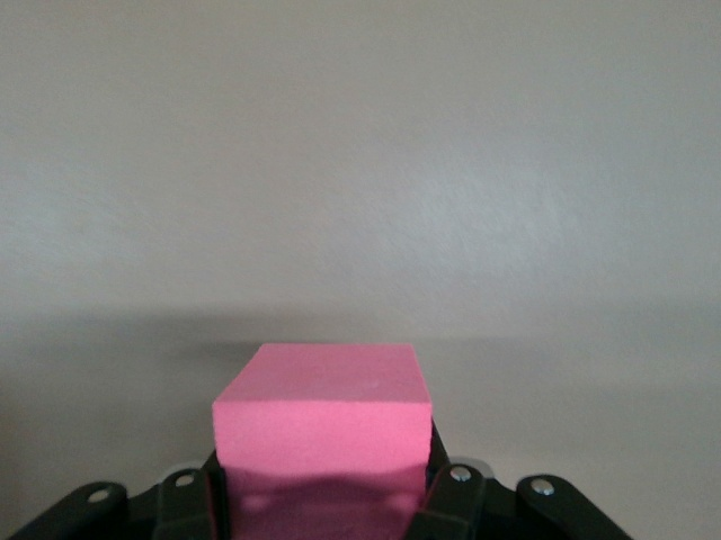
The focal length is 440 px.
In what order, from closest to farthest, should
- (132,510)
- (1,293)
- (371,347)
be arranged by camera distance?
1. (132,510)
2. (371,347)
3. (1,293)

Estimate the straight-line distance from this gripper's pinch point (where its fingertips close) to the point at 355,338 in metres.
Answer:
0.11

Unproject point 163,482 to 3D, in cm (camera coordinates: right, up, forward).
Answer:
(-5.2, -5.5, 11.2)

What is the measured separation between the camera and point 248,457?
0.12 metres

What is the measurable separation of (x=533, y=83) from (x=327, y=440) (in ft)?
0.85

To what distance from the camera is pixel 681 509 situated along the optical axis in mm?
283

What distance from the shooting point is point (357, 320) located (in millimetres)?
274

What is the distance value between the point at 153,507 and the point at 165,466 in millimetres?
187

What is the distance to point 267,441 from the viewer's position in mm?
116

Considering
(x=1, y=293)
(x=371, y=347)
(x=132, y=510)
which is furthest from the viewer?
(x=1, y=293)

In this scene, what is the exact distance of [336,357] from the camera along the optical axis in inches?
6.27

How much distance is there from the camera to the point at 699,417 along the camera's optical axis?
0.931 ft

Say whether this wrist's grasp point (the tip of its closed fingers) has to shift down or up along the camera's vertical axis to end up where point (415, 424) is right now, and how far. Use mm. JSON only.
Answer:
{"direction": "up", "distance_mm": 18}

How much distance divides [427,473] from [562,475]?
208 millimetres

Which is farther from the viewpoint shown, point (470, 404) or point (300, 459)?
point (470, 404)

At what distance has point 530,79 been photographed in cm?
27.7

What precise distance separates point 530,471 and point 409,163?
21.2 cm

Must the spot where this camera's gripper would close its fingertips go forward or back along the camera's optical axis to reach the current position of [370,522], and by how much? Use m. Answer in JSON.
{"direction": "back", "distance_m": 0.044}

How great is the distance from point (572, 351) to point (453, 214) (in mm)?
118

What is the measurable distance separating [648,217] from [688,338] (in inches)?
3.30

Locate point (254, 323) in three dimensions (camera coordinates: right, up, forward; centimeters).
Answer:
(-6.8, -3.2, 27.1)

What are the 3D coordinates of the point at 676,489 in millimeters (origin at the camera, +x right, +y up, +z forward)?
(205, -143, 283)

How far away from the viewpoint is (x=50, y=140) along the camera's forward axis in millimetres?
264

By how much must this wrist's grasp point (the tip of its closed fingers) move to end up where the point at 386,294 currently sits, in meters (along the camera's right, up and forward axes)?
(0.026, 0.046, 0.111)

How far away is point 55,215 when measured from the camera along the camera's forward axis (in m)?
0.27

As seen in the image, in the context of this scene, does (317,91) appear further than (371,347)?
Yes

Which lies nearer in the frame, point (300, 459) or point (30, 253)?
point (300, 459)
